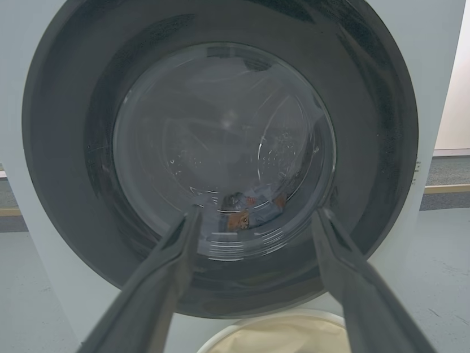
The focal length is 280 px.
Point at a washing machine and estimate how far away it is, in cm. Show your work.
Position in the image: (238, 100)
Edge pixels: (9, 180), (425, 180)
Size in the image = 425 − 9 = 416 px
Actual size ≈ 57.4 cm
Distance from the camera = focal length × actual size ÷ size in the image = 280 × 57.4 ÷ 416 = 38.6 cm
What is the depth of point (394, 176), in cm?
35.3
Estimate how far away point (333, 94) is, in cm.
32.7
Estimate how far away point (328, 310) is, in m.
0.492
